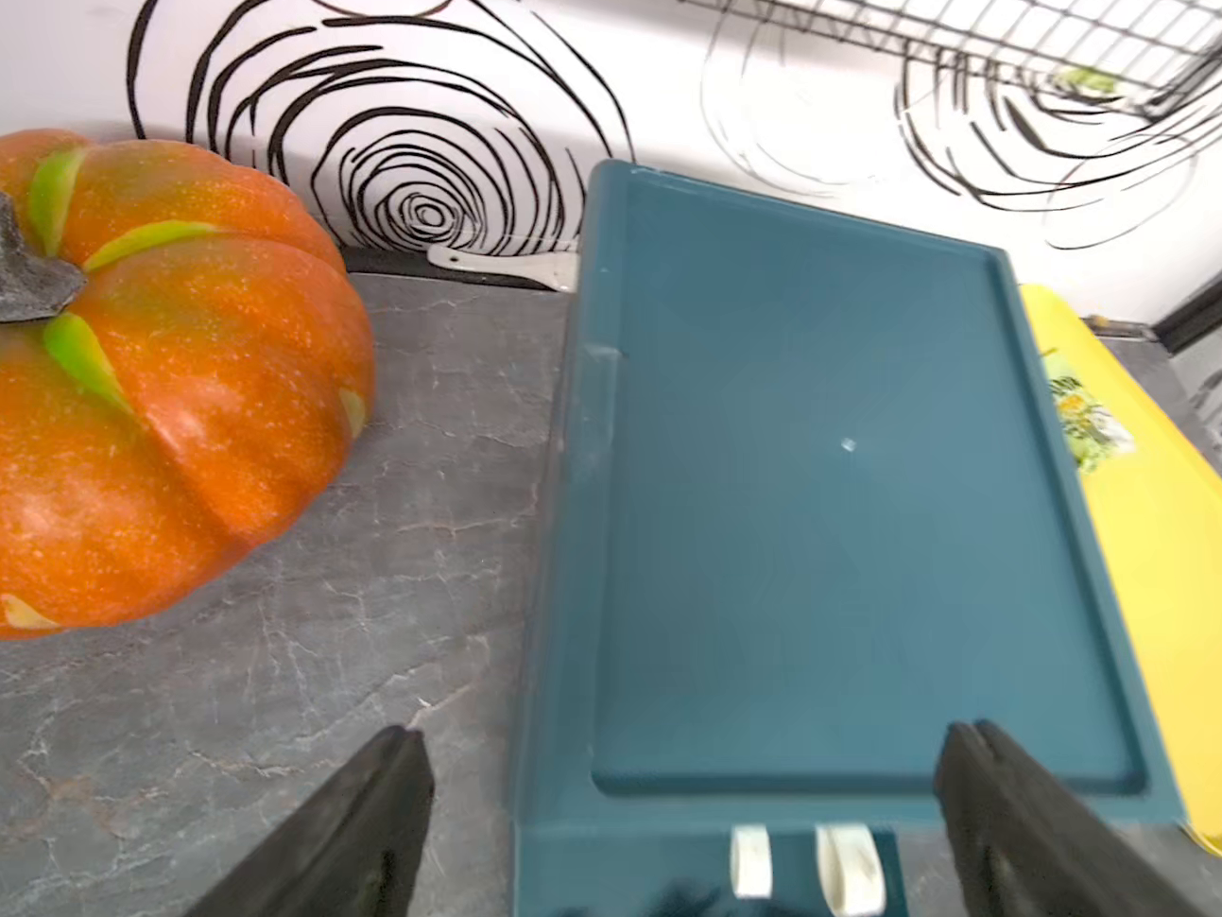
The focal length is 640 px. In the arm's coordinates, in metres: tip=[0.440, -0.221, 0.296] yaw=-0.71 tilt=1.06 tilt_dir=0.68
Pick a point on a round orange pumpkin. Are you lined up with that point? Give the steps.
Round orange pumpkin: at (81, 347)
Going straight down, the gripper lands at: (600, 775)
Gap right in the image ≈ -0.194 m
Gap up in the image ≈ 0.138 m
Image right, in the arm's axes = (cos(yaw), sin(yaw)) = (cos(-0.71), sin(-0.71)) = (0.758, -0.652)
Image up, in the arm's axes = (-sin(yaw), cos(yaw)) = (0.652, 0.758)
Move = gap right * image right + gap up * image up = -0.194 * (0.758, -0.652) + 0.138 * (0.652, 0.758) = (-0.057, 0.231) m
Target = tip + move = (0.440, -0.221) + (-0.057, 0.231) = (0.383, 0.010) m
Distance to move = sqrt((-0.057)^2 + 0.231^2) = 0.238 m
Lined up (within 0.02 m)? 0.238 >= 0.02, so no
